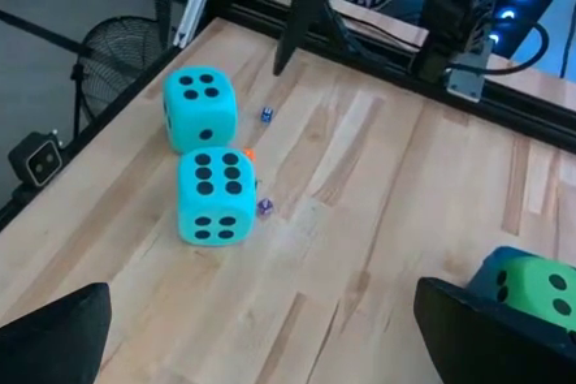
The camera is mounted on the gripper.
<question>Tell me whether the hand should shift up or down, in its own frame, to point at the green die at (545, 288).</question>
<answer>The gripper should go down.</answer>
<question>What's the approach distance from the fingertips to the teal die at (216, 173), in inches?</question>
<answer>That'd be 13 inches.</answer>
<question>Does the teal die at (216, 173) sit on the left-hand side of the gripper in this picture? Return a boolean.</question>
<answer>True</answer>
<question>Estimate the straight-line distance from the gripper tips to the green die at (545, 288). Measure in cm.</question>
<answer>My estimate: 40 centimetres.</answer>
